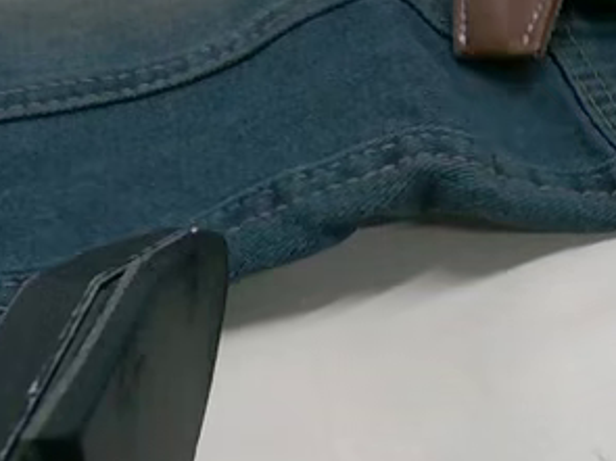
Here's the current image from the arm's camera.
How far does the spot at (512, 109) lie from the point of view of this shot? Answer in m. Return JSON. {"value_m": 0.208}
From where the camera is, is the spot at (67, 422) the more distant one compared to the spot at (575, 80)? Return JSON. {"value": false}
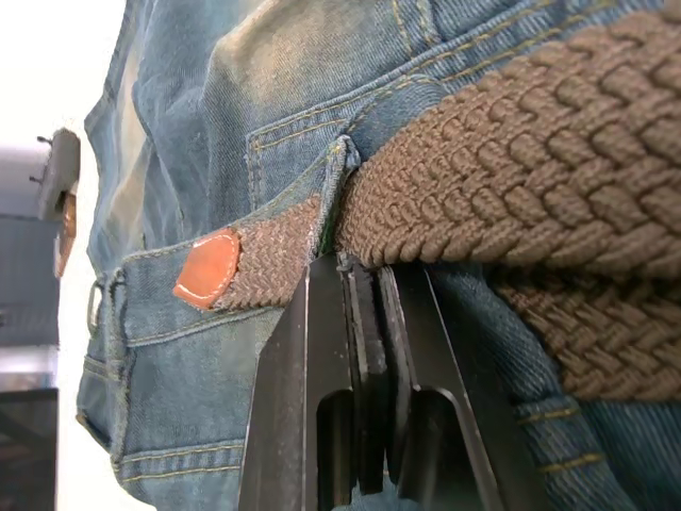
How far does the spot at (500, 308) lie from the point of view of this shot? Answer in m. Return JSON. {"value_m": 0.071}
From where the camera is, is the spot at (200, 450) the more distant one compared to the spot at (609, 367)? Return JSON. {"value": true}
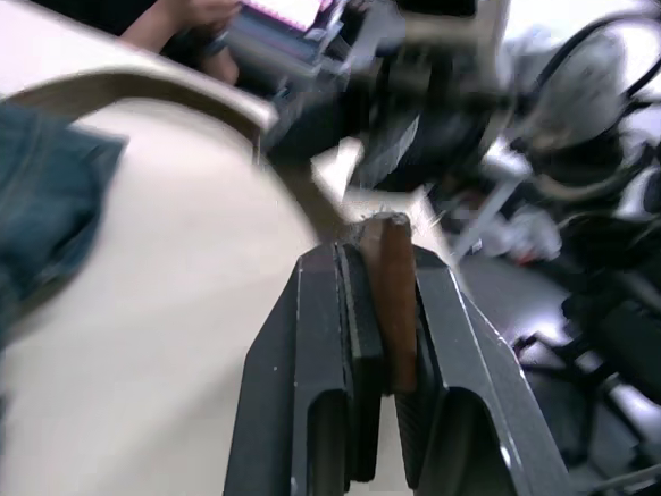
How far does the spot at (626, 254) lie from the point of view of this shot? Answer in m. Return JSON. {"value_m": 0.318}
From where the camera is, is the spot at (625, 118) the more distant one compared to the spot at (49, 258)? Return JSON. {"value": true}
